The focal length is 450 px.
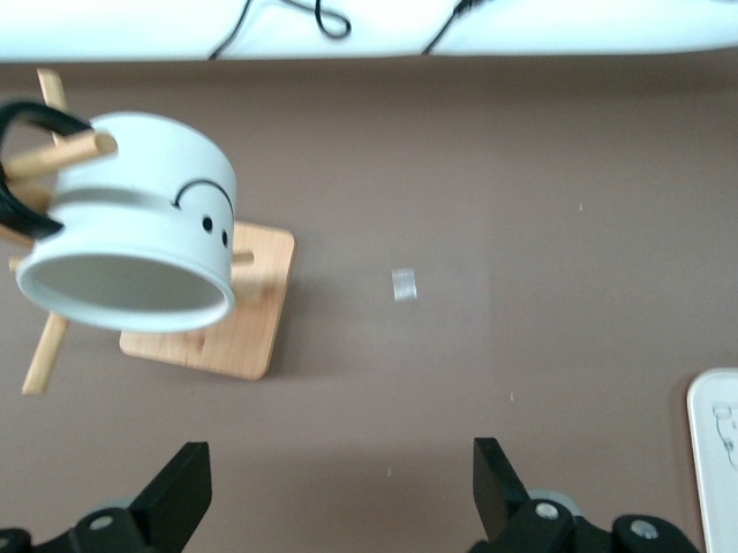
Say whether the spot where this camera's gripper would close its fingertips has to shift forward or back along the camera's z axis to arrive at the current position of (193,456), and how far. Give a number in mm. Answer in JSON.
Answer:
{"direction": "back", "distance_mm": 28}

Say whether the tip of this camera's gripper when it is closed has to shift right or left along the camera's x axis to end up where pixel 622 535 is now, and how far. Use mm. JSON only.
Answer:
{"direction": "right", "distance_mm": 64}

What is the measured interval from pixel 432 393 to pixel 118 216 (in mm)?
350

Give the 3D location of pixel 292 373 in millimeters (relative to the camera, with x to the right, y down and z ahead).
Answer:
(-84, 97, 468)

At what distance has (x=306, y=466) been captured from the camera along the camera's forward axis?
1.478 feet

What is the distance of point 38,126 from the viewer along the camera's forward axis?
19.7 centimetres

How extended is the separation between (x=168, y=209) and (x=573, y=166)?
1.482 feet

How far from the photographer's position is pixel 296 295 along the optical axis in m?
0.484

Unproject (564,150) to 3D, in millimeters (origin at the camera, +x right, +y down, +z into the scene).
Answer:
(220, -151, 510)

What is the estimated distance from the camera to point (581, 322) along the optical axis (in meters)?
0.473

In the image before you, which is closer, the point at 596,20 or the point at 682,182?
the point at 682,182

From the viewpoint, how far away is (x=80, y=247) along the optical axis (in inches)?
7.41

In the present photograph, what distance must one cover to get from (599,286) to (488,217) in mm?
140

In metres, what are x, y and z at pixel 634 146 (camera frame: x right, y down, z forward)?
(0.302, -0.155, 0.509)

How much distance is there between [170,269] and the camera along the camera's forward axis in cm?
24.9

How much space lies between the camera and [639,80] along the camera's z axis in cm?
52.5

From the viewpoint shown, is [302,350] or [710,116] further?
[710,116]

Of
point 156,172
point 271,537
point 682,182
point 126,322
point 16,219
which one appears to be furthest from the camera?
point 682,182

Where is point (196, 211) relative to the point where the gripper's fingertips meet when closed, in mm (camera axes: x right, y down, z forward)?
(-76, -96, 53)

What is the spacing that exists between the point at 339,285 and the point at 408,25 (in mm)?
338

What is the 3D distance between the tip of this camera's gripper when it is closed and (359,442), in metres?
0.307

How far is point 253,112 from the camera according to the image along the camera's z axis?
52.6cm

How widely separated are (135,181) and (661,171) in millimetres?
536

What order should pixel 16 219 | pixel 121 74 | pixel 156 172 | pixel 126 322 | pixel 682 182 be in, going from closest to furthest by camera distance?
1. pixel 16 219
2. pixel 156 172
3. pixel 126 322
4. pixel 682 182
5. pixel 121 74

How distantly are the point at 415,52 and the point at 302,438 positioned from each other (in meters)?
0.468

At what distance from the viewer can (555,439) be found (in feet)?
1.480
